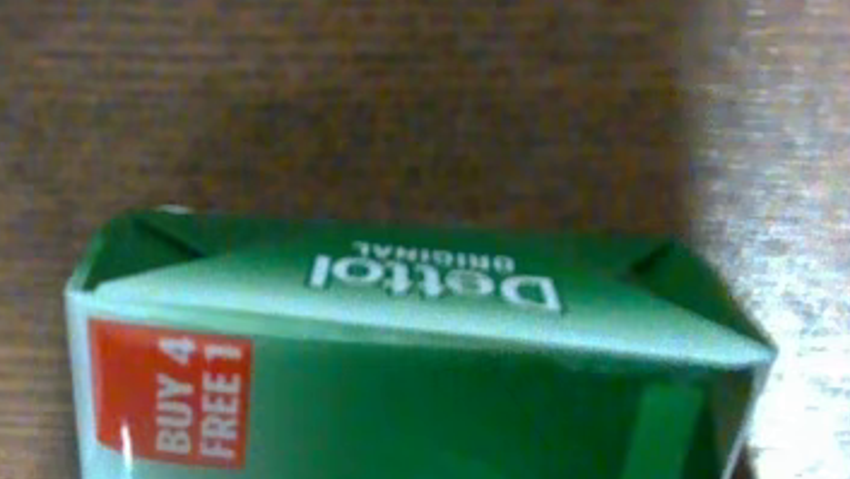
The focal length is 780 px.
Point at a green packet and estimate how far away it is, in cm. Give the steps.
Pixel: (415, 415)
Edges: (83, 456), (733, 456)
Apparent size = 733 - 83 = 650 px
Actual size ≈ 5.2 cm
Depth = focal length · actual size / apparent size = 780 · 5.2 / 650 = 6.2 cm
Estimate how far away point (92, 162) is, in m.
0.08
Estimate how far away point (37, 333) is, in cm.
8.7
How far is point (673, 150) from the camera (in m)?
0.08
